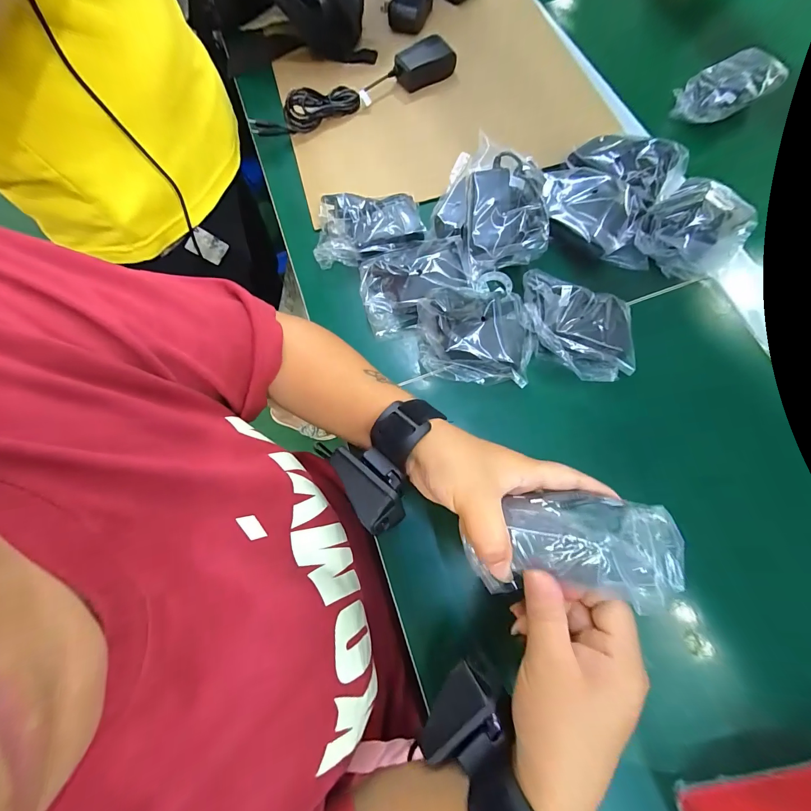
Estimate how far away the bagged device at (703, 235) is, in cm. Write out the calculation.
Edge pixels: (657, 267), (733, 190)
True size ≈ 10.6 cm
Apparent size = √((733 − 657)² + (267 − 190)²) = 108 px
Focal length ≈ 350 px
Depth = focal length × true size ÷ apparent size = 350 × 10.6 ÷ 108 = 34.4 cm
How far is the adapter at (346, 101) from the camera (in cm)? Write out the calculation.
Edge pixels: (252, 131), (454, 51)
True size ≈ 27.2 cm
Apparent size = √((454 − 252)² + (131 − 51)²) = 217 px
Depth = focal length × true size ÷ apparent size = 350 × 27.2 ÷ 217 = 43.9 cm
